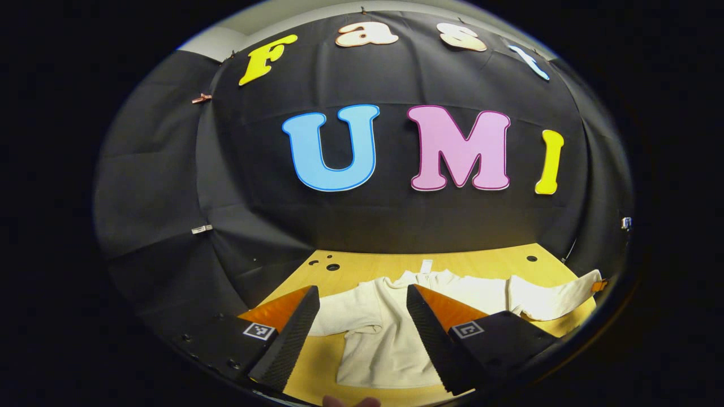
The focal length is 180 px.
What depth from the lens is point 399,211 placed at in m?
0.61

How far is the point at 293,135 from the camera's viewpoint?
0.55m

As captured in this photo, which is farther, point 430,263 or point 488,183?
point 430,263

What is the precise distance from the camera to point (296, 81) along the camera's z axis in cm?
46.8

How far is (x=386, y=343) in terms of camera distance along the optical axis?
28.7cm

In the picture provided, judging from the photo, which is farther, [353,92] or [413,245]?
[413,245]

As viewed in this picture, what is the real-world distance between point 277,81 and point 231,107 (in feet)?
0.89

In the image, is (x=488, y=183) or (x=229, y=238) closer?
(x=488, y=183)

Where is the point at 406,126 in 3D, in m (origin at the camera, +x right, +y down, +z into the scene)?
(0.139, -0.279, 0.485)

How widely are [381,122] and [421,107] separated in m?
0.14

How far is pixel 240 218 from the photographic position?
2.214 ft

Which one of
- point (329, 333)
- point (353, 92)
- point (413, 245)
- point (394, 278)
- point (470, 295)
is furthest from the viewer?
point (413, 245)

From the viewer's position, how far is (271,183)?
641 mm

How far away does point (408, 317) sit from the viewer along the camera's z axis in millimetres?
350

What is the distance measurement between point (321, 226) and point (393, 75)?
0.68m

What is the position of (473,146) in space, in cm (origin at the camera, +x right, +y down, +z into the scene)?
(35.3, -21.7, 45.9)

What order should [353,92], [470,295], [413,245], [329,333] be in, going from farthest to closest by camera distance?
[413,245] → [353,92] → [470,295] → [329,333]

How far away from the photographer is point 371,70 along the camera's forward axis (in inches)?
16.76

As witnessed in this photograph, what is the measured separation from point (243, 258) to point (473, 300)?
904 millimetres

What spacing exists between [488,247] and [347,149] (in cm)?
70.6

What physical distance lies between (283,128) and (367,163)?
33.6cm

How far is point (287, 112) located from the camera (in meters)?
0.52

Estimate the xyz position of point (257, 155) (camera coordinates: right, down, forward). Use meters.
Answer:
(-0.405, -0.231, 0.601)
